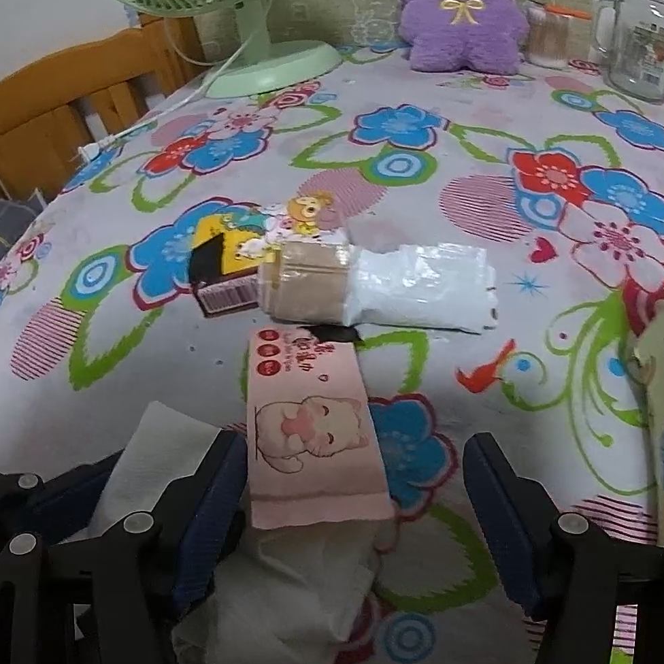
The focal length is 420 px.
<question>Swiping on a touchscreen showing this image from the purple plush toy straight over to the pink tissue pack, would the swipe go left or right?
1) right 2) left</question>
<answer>2)</answer>
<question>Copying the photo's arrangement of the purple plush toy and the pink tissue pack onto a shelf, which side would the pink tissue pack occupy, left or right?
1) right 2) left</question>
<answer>2)</answer>
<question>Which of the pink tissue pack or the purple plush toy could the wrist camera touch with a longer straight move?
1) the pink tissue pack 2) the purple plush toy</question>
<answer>2)</answer>
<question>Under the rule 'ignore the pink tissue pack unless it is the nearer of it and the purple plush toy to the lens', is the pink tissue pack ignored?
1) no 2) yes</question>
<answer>1)</answer>
